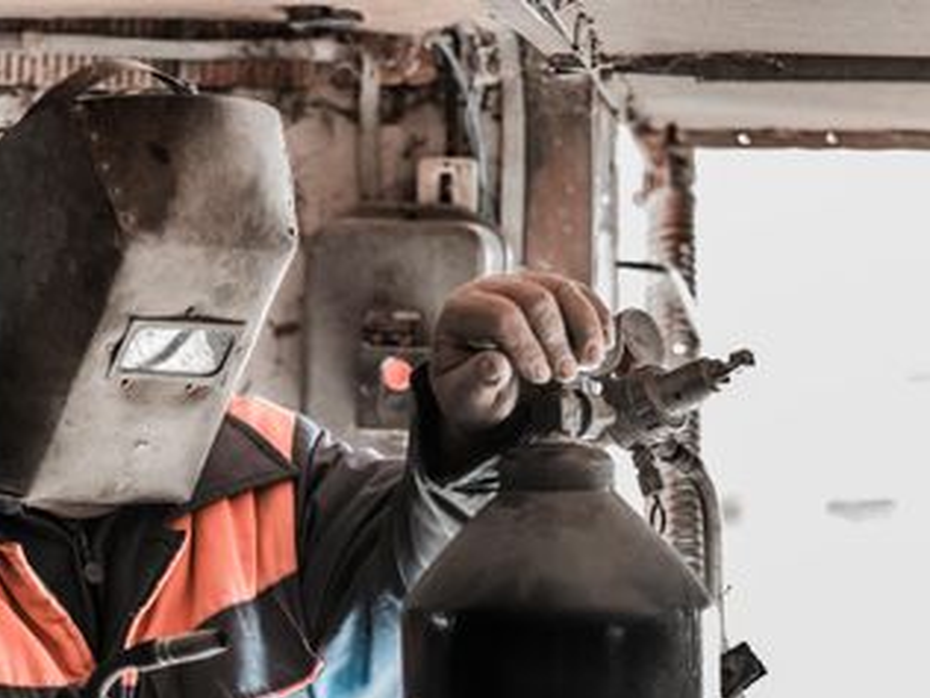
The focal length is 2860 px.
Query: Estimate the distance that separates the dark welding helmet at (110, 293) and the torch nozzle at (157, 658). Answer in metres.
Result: 0.28
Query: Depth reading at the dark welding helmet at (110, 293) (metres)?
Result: 2.07
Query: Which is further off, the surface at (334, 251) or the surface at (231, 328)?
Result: surface at (334, 251)
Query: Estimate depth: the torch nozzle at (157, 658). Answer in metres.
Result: 1.97
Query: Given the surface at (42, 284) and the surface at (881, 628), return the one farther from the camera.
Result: surface at (881, 628)
